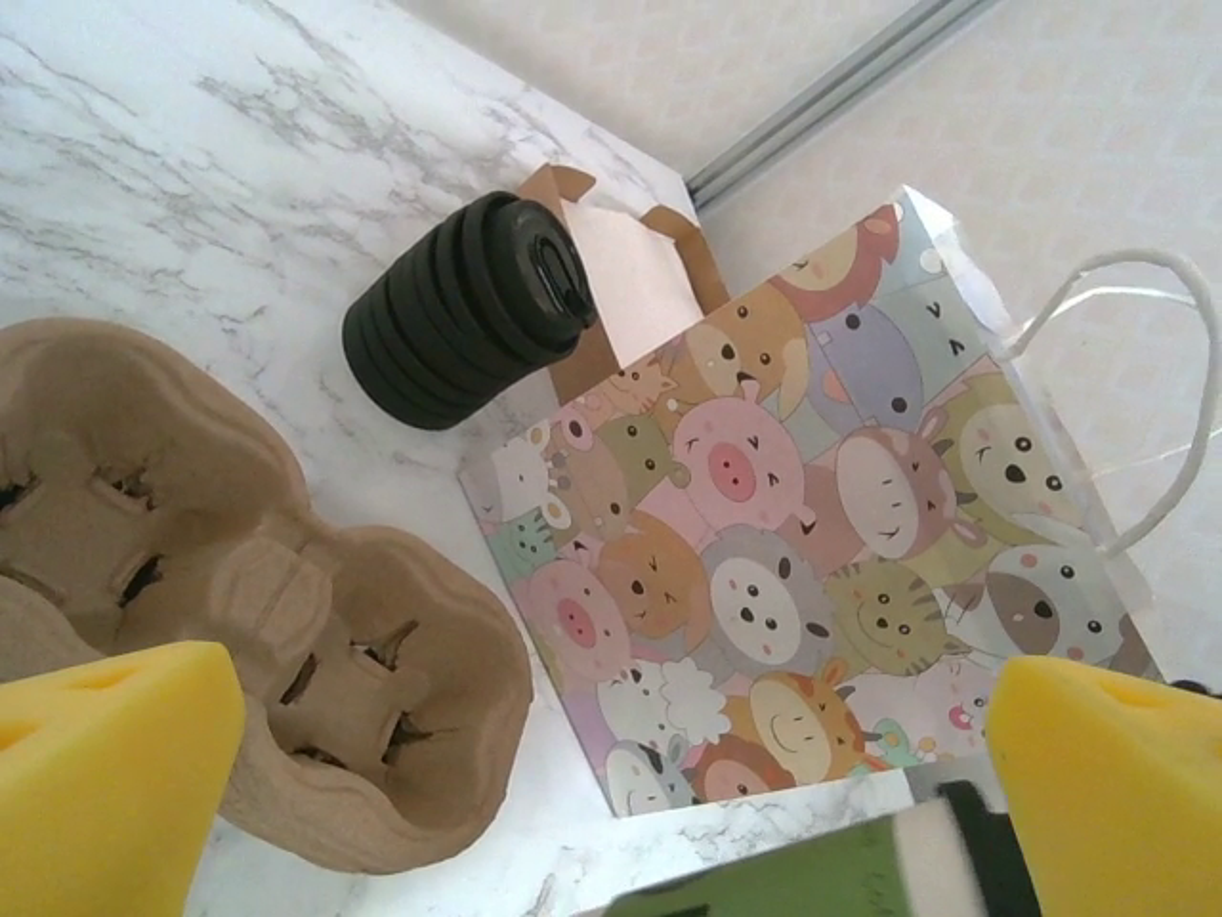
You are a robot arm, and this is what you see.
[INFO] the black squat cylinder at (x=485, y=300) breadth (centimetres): 8.3
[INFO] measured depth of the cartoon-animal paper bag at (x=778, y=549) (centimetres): 31.8
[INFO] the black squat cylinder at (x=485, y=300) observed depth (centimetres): 34.4
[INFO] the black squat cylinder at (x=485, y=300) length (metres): 0.135
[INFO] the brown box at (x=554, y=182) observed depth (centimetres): 52.5
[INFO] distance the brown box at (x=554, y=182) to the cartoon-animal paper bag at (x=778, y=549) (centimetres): 32.9
